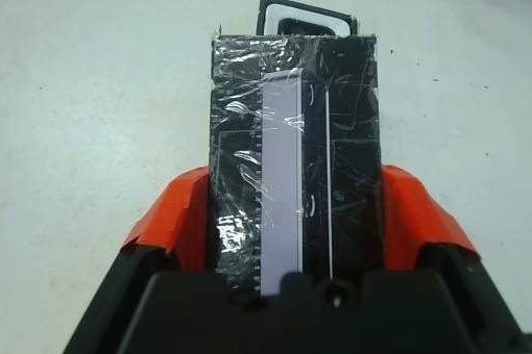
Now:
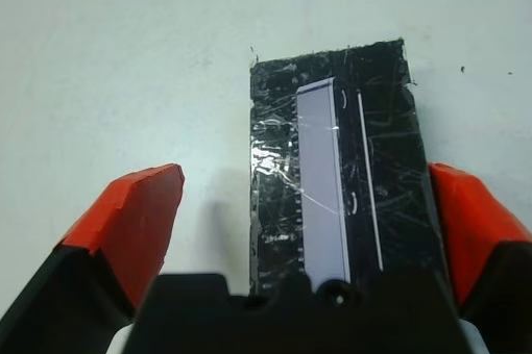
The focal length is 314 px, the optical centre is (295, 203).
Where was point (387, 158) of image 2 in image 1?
moved
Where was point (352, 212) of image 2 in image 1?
moved
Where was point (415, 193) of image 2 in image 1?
moved
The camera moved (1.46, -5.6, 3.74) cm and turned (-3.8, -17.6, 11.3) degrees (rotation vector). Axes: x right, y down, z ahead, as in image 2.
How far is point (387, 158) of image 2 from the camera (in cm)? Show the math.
Same point in image 1: it moved, so can't triangulate
Depth by eye ≈ 10.4 cm
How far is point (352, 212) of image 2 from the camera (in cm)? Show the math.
Same point in image 1: it moved, so can't triangulate
Depth by eye ≈ 10.2 cm
